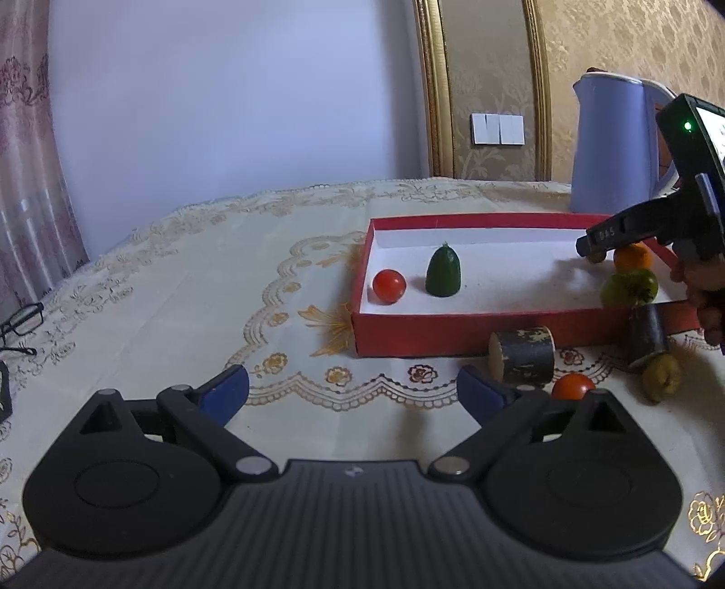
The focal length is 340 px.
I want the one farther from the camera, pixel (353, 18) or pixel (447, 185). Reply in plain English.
Pixel (353, 18) is farther.
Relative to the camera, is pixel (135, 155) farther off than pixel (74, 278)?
Yep.
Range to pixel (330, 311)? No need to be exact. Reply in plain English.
Estimated at 27 cm.
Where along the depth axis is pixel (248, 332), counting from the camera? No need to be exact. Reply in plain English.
The depth is 26 cm.
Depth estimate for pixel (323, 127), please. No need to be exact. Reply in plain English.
Somewhere near 89 cm.
